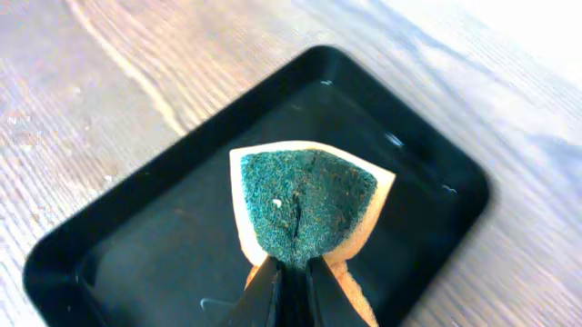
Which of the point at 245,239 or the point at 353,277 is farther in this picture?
the point at 353,277

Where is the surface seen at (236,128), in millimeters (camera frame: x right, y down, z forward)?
(-46, -30, 243)

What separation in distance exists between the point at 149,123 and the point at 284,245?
0.697ft

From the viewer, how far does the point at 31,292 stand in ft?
0.522

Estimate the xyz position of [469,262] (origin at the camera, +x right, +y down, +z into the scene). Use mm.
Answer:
(139, 78, 232)

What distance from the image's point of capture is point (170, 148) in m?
0.201

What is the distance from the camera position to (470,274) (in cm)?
22.8

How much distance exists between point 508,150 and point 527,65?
0.115 meters

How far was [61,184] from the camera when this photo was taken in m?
0.227

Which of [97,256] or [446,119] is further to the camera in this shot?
[446,119]

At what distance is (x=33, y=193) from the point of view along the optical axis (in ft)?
0.730

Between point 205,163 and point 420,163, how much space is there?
181 millimetres

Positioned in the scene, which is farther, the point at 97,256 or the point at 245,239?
the point at 97,256

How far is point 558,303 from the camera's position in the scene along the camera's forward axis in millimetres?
225

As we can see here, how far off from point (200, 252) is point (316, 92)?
0.171 metres

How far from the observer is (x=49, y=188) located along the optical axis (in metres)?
0.225

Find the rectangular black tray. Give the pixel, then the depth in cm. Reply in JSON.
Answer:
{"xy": [427, 209], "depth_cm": 24.3}

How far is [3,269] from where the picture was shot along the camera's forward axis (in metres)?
0.202
